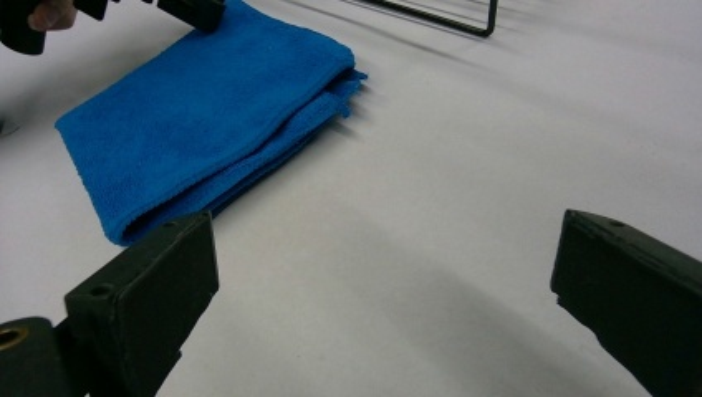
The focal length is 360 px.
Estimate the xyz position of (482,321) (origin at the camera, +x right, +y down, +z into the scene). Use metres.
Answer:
(0.048, 0.045, 0.131)

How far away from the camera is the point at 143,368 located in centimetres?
6.4

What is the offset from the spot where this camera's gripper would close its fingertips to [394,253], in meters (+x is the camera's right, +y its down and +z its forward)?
(0.010, 0.017, 0.041)

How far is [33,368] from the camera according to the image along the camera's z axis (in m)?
0.051

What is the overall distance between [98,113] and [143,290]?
226 mm

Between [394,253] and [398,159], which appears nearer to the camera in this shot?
[394,253]

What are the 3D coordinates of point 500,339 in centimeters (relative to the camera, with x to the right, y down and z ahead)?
(5.3, 5.0, 12.6)

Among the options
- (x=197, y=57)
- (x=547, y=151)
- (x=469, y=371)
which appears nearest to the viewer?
(x=469, y=371)

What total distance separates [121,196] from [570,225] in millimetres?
196

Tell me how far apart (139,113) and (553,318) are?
251mm

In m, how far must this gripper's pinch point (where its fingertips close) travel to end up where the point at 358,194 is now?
0.063

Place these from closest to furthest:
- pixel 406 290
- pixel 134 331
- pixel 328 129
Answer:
pixel 134 331
pixel 406 290
pixel 328 129

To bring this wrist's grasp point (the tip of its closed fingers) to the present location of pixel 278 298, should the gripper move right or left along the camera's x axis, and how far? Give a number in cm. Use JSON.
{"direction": "left", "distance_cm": 3.9}

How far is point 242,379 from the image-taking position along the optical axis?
13.7cm

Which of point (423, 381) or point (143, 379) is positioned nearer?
point (143, 379)

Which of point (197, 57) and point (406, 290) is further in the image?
point (197, 57)

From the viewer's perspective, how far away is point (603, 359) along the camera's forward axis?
11.7 cm

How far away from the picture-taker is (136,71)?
10.02 inches

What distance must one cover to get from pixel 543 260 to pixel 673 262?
7.6 centimetres

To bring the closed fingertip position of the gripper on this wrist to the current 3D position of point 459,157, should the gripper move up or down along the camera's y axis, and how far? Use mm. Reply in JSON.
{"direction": "up", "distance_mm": 26}

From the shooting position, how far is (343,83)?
214mm

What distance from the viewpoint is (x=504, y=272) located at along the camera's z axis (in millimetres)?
139

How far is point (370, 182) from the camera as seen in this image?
178 mm

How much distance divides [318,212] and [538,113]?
4.76 inches

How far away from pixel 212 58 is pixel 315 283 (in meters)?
0.184

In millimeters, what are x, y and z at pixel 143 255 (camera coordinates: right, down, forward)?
(-41, 11, 70)

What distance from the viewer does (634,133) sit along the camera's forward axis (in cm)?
16.3
